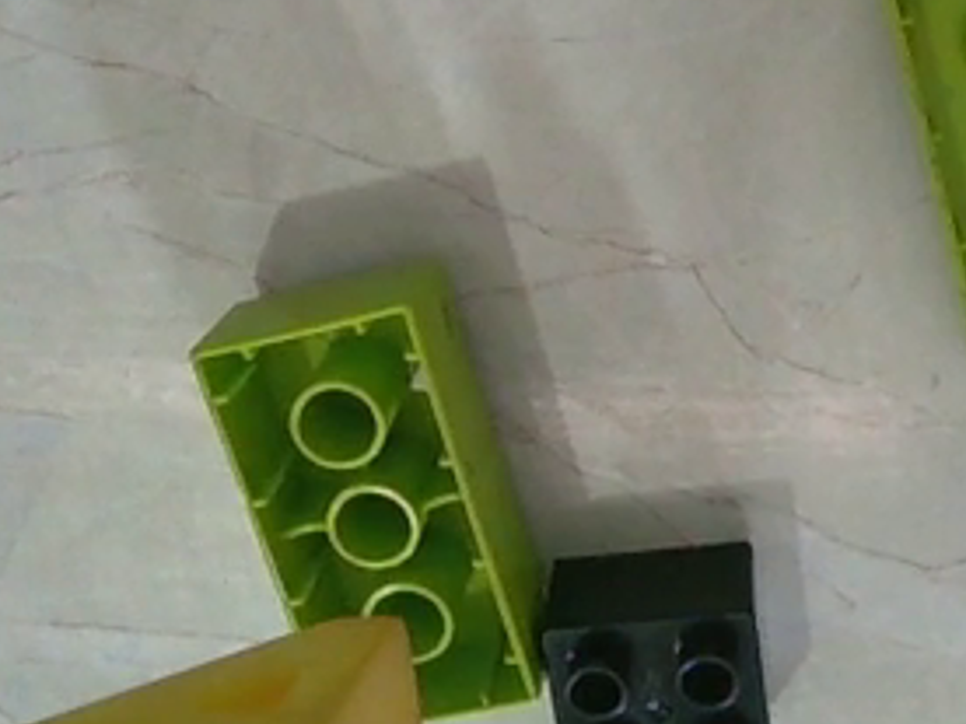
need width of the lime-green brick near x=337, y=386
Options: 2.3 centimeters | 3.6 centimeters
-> 3.6 centimeters
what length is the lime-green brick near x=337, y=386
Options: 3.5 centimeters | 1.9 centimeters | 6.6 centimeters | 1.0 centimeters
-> 6.6 centimeters
